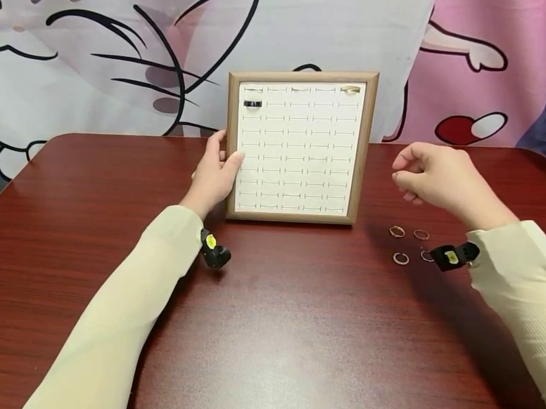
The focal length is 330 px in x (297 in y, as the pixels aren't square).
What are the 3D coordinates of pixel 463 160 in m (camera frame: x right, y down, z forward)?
(0.197, -0.052, 0.380)

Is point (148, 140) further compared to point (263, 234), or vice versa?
point (148, 140)

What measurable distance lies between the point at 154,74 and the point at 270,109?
277mm

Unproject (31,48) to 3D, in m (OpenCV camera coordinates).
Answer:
(-0.431, -0.312, 0.529)

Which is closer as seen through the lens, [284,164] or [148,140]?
[284,164]

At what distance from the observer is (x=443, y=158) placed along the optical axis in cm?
38.4

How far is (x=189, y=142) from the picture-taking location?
69.0cm

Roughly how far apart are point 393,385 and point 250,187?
1.027 feet

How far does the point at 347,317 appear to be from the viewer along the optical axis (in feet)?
1.375

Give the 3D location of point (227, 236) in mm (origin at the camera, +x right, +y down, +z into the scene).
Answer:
(-71, 55, 499)

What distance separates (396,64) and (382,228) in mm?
300

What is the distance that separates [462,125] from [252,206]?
0.460 metres

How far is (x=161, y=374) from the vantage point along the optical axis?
1.134 ft

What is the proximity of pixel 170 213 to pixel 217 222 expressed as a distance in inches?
5.59

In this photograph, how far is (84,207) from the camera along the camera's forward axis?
521mm

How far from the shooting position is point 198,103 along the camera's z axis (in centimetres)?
63.3

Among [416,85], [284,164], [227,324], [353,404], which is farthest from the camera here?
[416,85]

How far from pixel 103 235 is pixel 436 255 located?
1.489 feet

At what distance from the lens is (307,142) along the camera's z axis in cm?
47.7

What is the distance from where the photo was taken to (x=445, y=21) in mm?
540

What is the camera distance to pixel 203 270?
1.467 ft

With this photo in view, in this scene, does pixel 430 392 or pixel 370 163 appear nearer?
pixel 430 392

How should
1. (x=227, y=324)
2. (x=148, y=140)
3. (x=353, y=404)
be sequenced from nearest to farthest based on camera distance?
(x=353, y=404), (x=227, y=324), (x=148, y=140)
